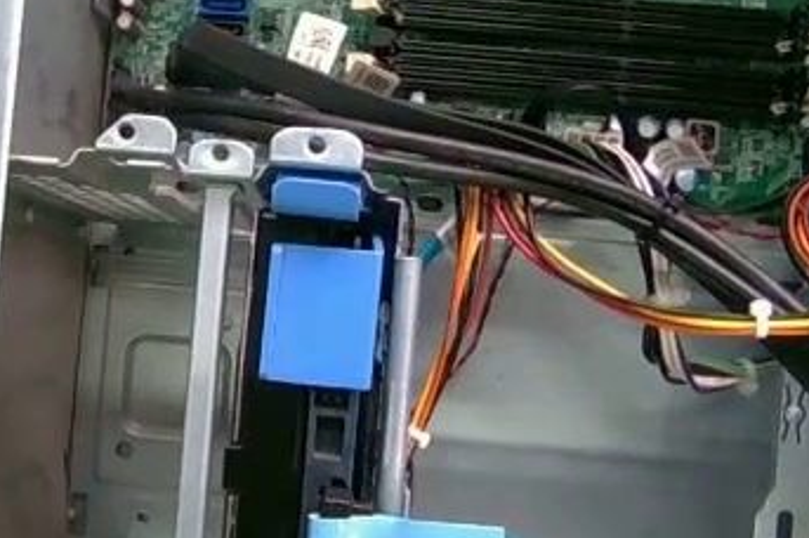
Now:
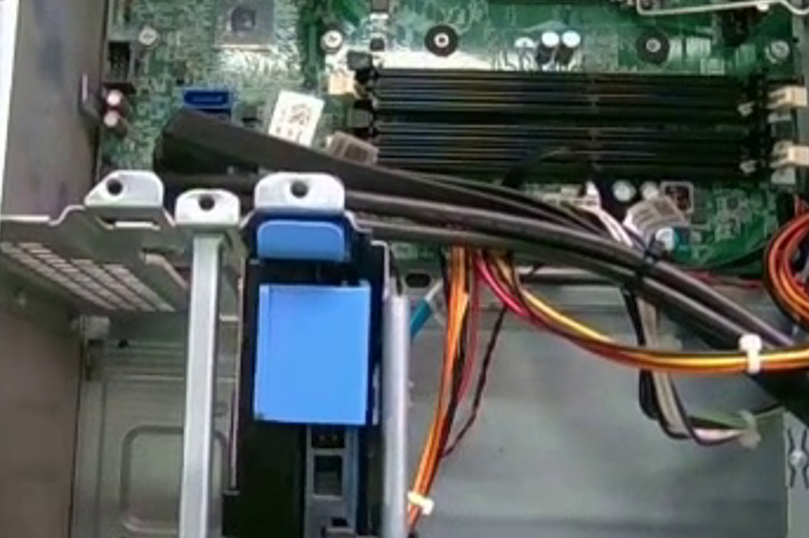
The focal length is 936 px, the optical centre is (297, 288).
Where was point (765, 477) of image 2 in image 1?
[757, 422]
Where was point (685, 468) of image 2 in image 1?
[679, 407]
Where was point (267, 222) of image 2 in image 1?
[283, 178]
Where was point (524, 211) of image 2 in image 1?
[545, 152]
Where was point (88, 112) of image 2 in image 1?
[100, 11]
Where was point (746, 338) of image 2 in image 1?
[757, 303]
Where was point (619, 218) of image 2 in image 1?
[640, 157]
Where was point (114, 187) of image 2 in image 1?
[126, 131]
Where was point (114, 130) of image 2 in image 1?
[127, 33]
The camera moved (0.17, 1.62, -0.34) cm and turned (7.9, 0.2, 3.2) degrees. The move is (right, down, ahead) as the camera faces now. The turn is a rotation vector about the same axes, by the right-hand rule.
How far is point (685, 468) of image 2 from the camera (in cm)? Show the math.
Match in image 1: (679, 407)
Lens distortion: small
With the camera's turn undone = (679, 407) rotated by (-7.9, -0.2, -3.2) degrees = (695, 519)
Disparity in y = 519 − 468 = 51 px
Pixels from centre = 519 − 288 = 231 px
Depth = (focal length × move down − pixels from centre × move ahead) / disparity = (936 × 1.62 − 231 × (-0.34)) / 51 = (1516.32 − (-78.54)) / 51 = 1594.86 / 51 = 31.3 cm
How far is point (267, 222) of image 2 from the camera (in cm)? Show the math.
Match in image 1: (283, 178)
Lens distortion: small
With the camera's turn undone = (283, 178) rotated by (-7.9, -0.2, -3.2) degrees = (277, 309)
Disparity in y = 309 − 222 = 87 px
Pixels from centre = 309 − 288 = 21 px
Depth = (focal length × move down − pixels from centre × move ahead) / disparity = (936 × 1.62 − 21 × (-0.34)) / 87 = (1516.32 − (-7.14)) / 87 = 1523.46 / 87 = 17.5 cm
